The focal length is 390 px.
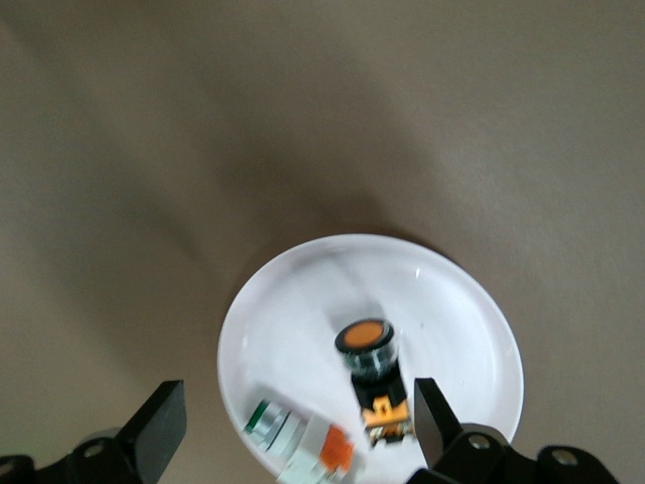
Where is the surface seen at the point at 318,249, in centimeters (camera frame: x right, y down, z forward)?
(-0.3, 0.3, 23.0)

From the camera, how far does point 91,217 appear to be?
0.271 metres

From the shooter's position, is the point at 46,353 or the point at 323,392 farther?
the point at 46,353

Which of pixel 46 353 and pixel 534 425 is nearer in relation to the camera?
pixel 534 425

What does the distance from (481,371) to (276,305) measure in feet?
0.424

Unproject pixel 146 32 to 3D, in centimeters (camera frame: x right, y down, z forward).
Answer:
(-11.0, -13.0, 23.9)

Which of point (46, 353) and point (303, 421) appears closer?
point (303, 421)

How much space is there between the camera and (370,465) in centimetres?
25.6

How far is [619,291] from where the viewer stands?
214 millimetres

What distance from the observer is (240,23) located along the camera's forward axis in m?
0.227

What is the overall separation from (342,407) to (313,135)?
173 millimetres

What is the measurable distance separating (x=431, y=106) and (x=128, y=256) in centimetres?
22.1

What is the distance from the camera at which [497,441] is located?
0.338 ft

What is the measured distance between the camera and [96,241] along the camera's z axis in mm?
274

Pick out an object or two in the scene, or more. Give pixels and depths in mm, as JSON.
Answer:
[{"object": "switch", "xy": [370, 351], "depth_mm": 205}, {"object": "plate", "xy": [454, 304], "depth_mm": 224}]

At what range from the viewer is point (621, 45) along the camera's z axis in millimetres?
193

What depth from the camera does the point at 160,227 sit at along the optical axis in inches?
10.32

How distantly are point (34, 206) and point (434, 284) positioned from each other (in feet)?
0.927
